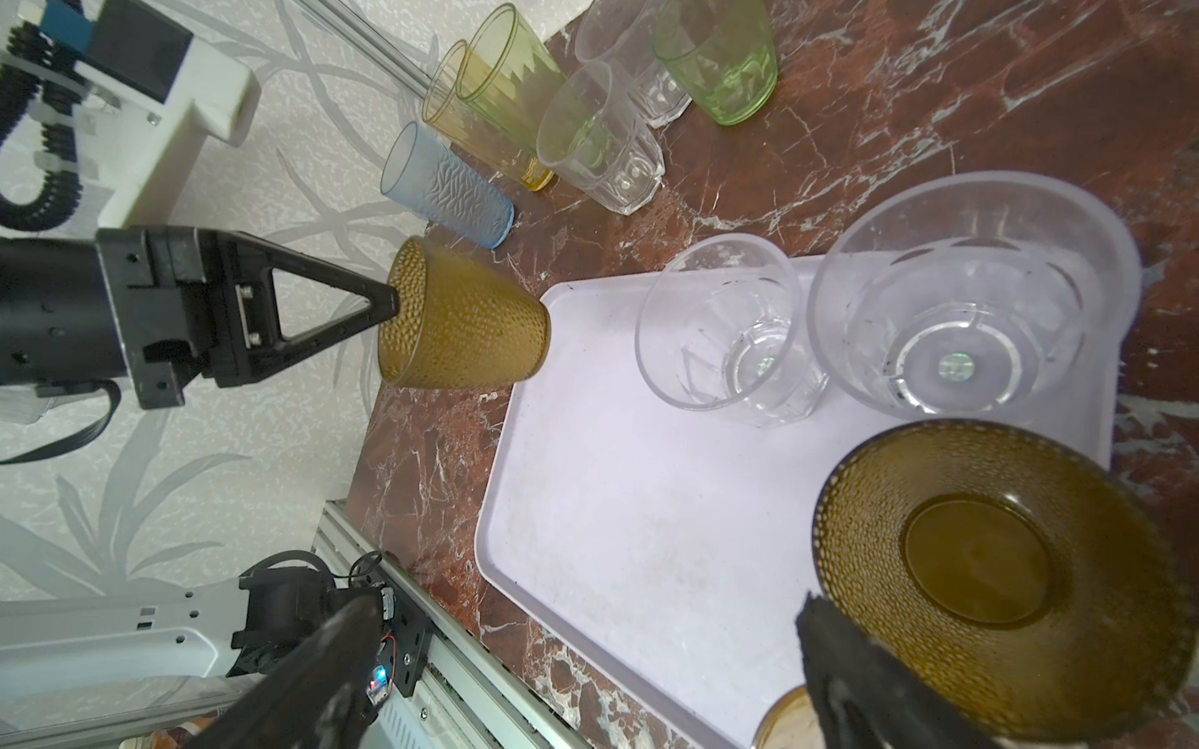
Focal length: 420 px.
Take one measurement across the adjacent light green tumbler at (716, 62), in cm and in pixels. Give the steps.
Physical size ≈ 8.7 cm
Edges: (662, 62), (777, 62)
Size in the image = 777 − 662 = 115 px
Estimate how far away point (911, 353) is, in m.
0.214
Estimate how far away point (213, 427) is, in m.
0.633
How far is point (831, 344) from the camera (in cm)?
17.2
